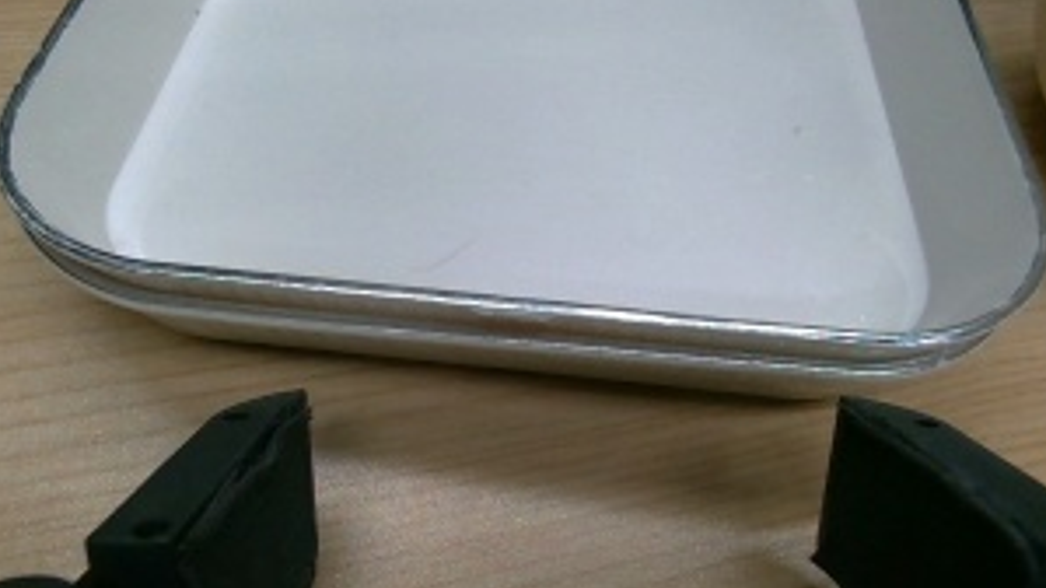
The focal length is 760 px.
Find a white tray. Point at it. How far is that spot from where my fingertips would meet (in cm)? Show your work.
Where the fingertips would meet: pixel (562, 450), depth ~ 11.4 cm
White tray: pixel (673, 180), depth ~ 13.6 cm
Ahead = object depth - fingertip depth = 13.6 - 11.4 = 2.2 cm
Right of the fingertips ~ 2.2 cm
Down from the fingertips ~ -4.7 cm
Straight-line distance = sqrt(ahead**2 + right**2 + down**2) = sqrt(2.2**2 + 2.2**2 + (-4.7)**2) = 5.6 cm
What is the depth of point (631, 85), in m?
0.15
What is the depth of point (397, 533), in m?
0.11
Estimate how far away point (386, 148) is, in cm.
13.6
